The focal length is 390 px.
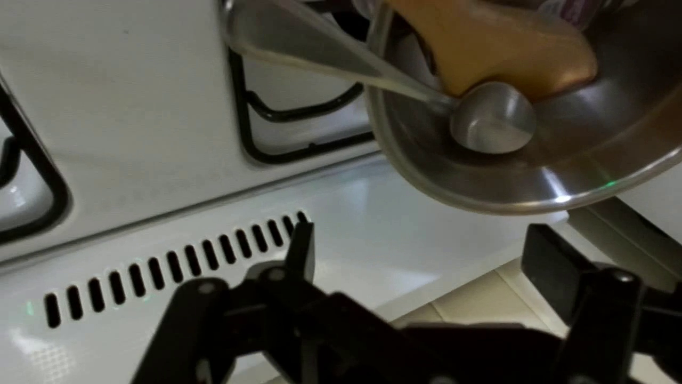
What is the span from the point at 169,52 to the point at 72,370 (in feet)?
0.564

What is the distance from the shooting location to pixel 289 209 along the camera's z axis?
0.903 ft

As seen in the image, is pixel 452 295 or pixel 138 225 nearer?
pixel 138 225

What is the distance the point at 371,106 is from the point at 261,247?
134 millimetres

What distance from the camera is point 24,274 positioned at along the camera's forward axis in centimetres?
22.1

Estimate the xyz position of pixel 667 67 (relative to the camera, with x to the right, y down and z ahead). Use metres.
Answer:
(0.164, -0.064, 0.198)

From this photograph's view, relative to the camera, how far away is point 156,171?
23.1 cm

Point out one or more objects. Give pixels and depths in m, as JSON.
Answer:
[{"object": "metal spoon", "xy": [493, 120], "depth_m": 0.205}, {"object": "back panel", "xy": [362, 213], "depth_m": 0.290}, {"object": "grate", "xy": [287, 114], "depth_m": 0.220}, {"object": "silver bowl", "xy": [591, 154], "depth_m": 0.222}]

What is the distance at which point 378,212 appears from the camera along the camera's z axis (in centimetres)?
29.3

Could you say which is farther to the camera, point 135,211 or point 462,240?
point 462,240

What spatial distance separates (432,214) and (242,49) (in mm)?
213

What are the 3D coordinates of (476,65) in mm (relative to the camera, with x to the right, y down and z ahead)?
(61, -59, 179)

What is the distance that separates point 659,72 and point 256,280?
0.225 m

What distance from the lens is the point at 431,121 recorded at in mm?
209

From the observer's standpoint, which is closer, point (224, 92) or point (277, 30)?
point (277, 30)

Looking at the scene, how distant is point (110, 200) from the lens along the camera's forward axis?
0.228 meters

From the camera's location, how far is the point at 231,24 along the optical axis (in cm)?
12.5

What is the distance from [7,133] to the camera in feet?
0.605
